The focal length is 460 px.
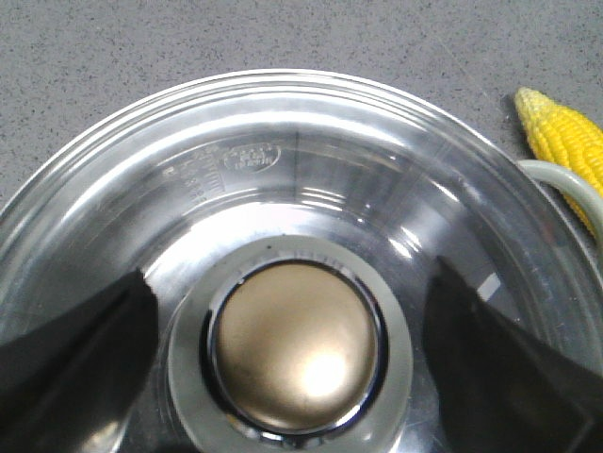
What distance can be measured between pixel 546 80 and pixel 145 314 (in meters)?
0.384

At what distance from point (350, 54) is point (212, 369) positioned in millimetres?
325

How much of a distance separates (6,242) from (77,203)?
2.9 cm

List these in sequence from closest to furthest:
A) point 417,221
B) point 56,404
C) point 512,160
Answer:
1. point 56,404
2. point 512,160
3. point 417,221

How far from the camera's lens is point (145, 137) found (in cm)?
19.7

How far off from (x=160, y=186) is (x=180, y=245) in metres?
0.043

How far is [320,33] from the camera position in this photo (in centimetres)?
39.1

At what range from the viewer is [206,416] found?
4.48 inches

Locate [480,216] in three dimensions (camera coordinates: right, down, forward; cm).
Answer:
(7.6, 0.5, 19.7)

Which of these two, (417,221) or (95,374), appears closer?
(95,374)

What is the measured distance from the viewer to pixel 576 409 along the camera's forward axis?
0.065m

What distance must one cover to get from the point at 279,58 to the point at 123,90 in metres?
0.126

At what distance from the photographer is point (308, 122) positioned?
0.690 ft

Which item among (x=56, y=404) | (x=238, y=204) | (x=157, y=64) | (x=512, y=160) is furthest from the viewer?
(x=157, y=64)

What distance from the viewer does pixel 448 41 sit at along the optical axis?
1.287 feet

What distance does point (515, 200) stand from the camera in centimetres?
18.7

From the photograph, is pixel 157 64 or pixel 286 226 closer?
pixel 286 226

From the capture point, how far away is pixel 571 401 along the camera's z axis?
2.63 inches

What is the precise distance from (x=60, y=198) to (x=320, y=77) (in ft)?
0.386

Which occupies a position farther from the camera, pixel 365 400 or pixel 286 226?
pixel 286 226

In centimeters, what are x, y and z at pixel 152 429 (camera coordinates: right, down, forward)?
(-6.0, 8.9, 18.5)

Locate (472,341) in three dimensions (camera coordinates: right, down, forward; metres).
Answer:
(0.034, 0.027, 0.094)

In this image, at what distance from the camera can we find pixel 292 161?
23.0cm
